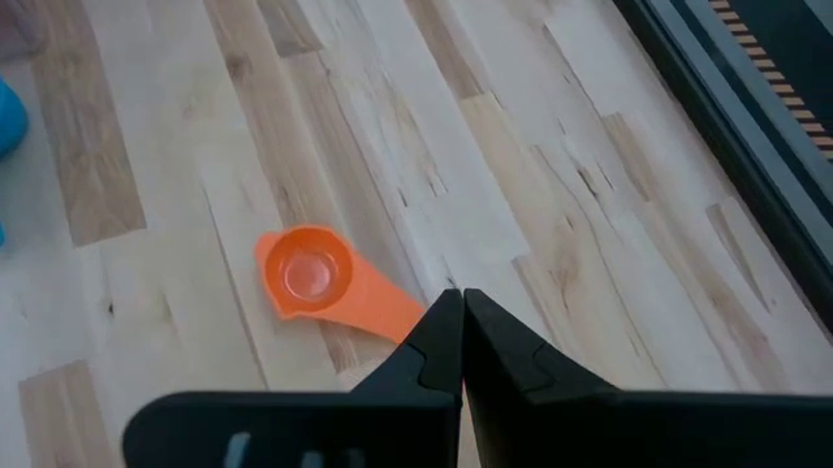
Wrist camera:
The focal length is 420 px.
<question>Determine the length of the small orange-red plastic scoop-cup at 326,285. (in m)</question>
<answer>0.100 m</answer>
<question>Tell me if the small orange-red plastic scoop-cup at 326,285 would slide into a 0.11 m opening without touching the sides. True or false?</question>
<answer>True</answer>
